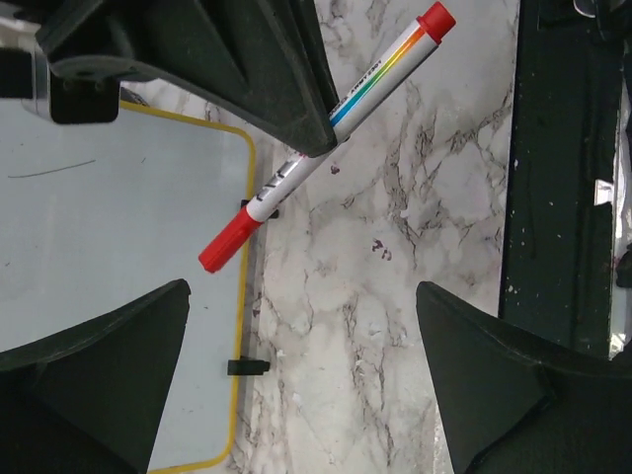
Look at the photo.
Measure the straight-line distance from the point at (309, 314) to the point at (594, 179).
A. 23.2 cm
B. 33.9 cm

A

does the point at (26, 335) sit closer to the lens than the point at (285, 329) does
A. Yes
B. No

A

Tell me how far into the scene the point at (309, 314) sits, measured from the camera.
A. 33.9 cm
B. 22.7 cm

A

the depth at the point at (517, 365)?
A. 13.8 cm
B. 7.5 cm

B

Depth estimate for the point at (555, 306), please.
A. 48.5 cm
B. 184.6 cm
C. 94.6 cm
D. 24.9 cm

D

How far does the camera sit from the point at (461, 328)?
A. 10.3 cm
B. 7.3 cm
C. 14.6 cm

A

Is the point at (594, 179) more than 42 cm from where the picture was taken?
A. No
B. Yes

A

